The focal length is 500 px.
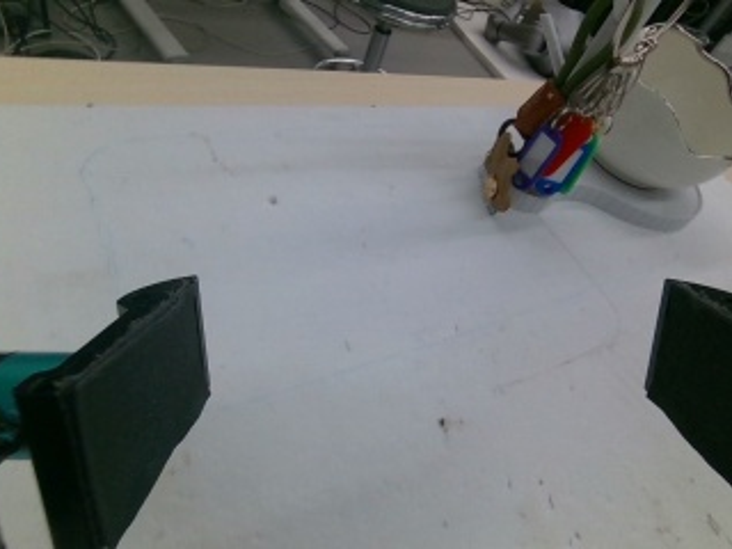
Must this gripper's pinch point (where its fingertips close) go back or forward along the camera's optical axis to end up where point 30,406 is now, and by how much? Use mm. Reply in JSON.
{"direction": "back", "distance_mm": 57}

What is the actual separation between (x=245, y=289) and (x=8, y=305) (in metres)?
0.10

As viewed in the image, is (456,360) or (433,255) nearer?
(456,360)

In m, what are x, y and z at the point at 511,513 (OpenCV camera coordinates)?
(0.062, 0.103, 0.211)

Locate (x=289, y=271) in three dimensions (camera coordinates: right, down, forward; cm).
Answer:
(-4.0, -0.2, 26.0)

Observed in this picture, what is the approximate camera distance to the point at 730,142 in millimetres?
397

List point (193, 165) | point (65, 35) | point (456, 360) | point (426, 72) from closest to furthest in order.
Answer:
1. point (456, 360)
2. point (193, 165)
3. point (65, 35)
4. point (426, 72)

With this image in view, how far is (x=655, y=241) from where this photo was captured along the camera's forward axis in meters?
0.40

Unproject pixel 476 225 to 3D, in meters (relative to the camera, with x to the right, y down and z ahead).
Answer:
(0.075, -0.033, 0.335)

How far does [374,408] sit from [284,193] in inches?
5.54

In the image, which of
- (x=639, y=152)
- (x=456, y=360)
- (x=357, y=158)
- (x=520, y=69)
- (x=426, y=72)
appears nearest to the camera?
(x=456, y=360)

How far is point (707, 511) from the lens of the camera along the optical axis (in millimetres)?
243

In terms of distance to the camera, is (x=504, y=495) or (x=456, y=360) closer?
(x=504, y=495)

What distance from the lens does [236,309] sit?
235 millimetres

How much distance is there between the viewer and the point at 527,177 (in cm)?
33.2

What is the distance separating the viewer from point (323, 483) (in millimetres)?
196

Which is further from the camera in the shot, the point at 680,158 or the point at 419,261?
the point at 680,158

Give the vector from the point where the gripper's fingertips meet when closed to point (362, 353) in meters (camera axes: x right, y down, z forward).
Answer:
(-0.014, 0.031, 0.128)

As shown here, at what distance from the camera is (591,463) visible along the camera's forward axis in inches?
9.45

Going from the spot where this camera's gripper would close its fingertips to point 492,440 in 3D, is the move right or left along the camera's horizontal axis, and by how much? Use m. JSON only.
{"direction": "right", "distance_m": 0.047}

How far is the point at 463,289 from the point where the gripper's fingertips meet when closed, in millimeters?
183

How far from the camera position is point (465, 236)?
323 millimetres

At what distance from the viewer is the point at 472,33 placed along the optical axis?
226.3 cm

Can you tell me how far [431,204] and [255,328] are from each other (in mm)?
157

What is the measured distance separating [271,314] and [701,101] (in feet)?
1.37

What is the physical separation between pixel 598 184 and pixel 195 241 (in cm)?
31.5

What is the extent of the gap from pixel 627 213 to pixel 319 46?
1584 mm
